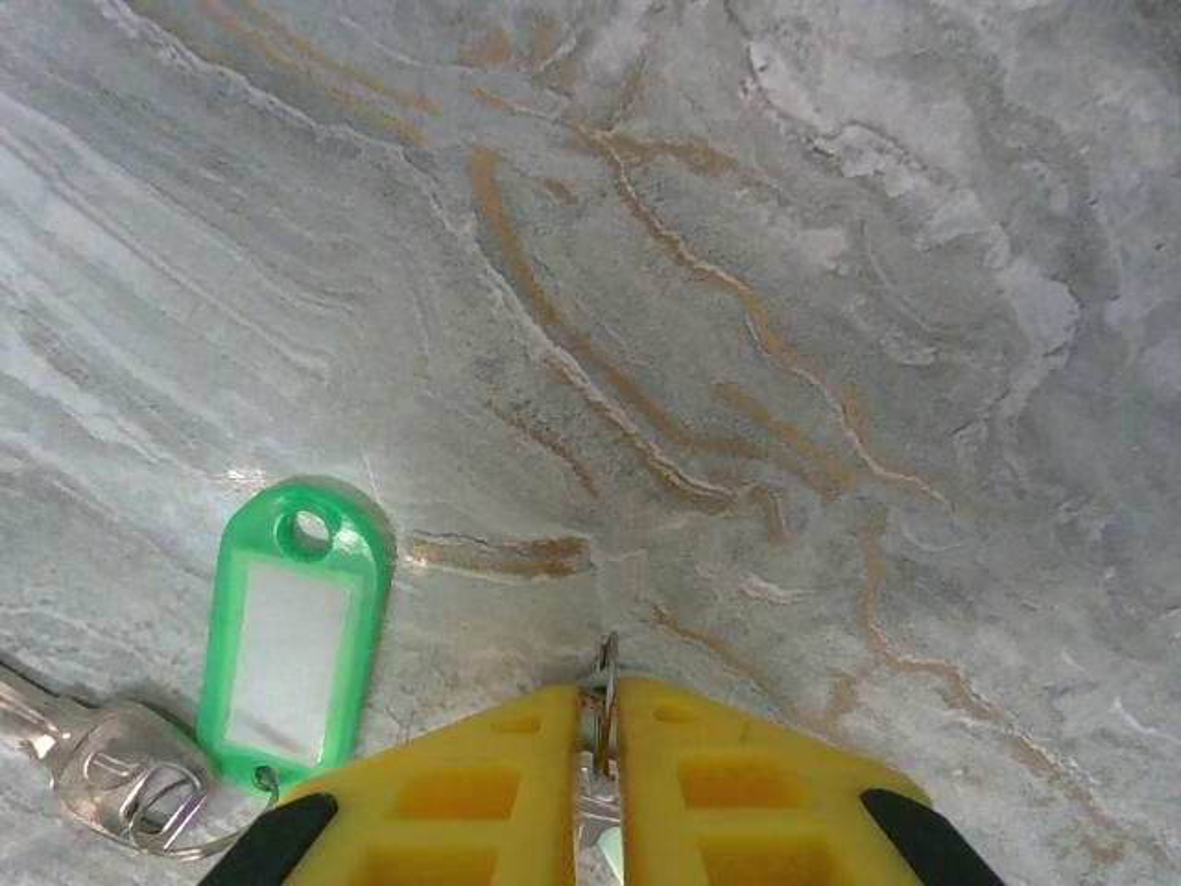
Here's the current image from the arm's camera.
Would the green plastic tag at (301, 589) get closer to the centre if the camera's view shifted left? yes
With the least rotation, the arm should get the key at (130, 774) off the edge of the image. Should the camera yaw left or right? right
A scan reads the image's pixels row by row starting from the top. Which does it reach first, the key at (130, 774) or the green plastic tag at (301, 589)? the green plastic tag
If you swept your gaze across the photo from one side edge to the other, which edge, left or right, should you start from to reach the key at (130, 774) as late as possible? right
